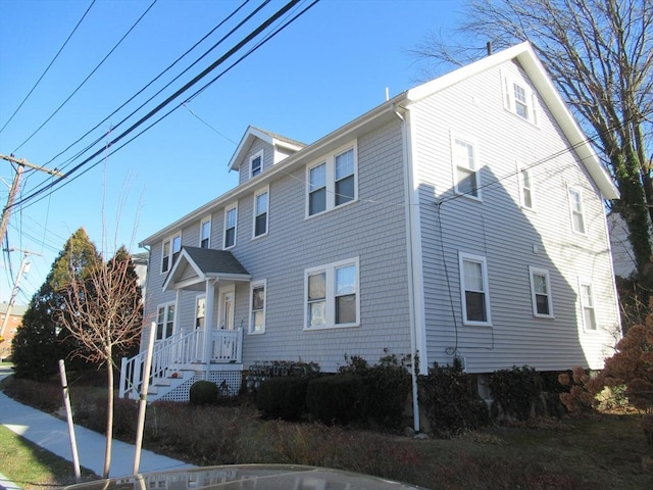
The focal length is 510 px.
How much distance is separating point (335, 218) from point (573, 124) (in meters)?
9.00

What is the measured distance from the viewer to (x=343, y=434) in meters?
7.19

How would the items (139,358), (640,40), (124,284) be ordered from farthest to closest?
(640,40), (139,358), (124,284)

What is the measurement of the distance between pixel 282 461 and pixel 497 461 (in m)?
2.63

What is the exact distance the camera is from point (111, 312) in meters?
6.99

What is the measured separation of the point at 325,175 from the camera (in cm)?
1343

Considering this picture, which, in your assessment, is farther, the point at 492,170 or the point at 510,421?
the point at 492,170

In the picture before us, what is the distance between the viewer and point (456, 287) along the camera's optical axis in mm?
11273

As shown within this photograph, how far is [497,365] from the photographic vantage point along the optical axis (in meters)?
11.6

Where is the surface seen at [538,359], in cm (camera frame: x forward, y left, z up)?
(1277, -532, -288)

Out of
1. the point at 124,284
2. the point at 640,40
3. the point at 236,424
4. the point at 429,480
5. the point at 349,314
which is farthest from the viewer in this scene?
the point at 640,40

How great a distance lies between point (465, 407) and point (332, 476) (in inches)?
313

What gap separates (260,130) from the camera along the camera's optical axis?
58.4 ft

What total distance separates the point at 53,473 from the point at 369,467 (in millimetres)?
4762

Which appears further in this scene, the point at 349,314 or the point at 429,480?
the point at 349,314

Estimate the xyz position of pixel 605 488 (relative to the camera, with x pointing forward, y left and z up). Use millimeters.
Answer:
(5969, -3275, -2856)

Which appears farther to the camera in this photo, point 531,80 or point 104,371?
point 104,371

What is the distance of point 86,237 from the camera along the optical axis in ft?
76.2

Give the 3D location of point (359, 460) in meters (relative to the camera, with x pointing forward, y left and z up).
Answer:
(5.87, -0.38, -2.49)

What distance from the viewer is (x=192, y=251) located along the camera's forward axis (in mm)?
16281

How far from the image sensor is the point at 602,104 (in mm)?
22953

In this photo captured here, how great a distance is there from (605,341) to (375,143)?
9666 millimetres

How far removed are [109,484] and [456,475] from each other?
386 cm
